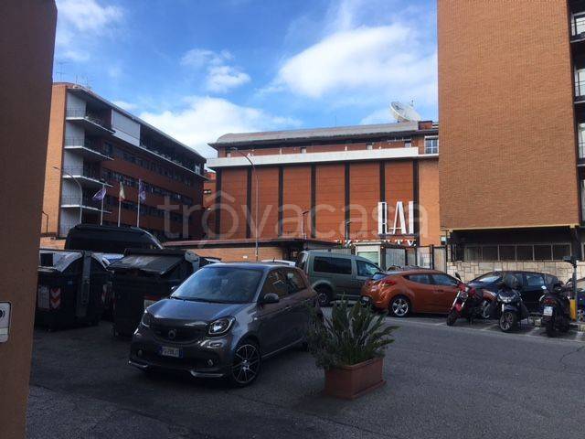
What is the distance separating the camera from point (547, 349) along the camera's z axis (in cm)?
980

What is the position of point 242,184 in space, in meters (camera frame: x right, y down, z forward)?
(-6.69, -4.72, 67.62)

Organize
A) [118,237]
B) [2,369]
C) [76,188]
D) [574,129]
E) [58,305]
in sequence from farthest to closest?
[76,188] > [574,129] > [118,237] > [58,305] > [2,369]

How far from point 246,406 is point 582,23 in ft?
106

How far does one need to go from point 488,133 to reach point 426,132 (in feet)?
111

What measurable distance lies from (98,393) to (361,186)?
193 feet

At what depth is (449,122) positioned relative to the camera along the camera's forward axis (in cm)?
3153

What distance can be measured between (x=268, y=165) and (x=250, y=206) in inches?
233

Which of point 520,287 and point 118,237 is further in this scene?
point 118,237

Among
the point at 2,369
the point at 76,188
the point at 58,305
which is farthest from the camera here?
the point at 76,188

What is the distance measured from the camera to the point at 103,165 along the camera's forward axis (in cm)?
5672

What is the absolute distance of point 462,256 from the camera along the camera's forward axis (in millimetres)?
30641

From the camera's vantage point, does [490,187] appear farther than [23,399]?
Yes

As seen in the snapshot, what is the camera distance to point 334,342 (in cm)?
614

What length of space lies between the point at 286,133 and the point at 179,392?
65.9 meters

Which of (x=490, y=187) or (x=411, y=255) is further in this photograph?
(x=411, y=255)

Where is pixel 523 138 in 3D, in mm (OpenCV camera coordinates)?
(13244, -4642, 28906)

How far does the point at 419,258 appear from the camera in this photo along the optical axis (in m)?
36.2

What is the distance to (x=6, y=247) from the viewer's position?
88.3 inches

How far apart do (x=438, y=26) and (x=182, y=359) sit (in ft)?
104

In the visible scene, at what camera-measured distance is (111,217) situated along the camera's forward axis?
57031mm

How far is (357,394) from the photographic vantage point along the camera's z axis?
6.03 meters

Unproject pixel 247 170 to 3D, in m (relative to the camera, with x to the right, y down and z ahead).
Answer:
(-6.08, -6.57, 67.69)
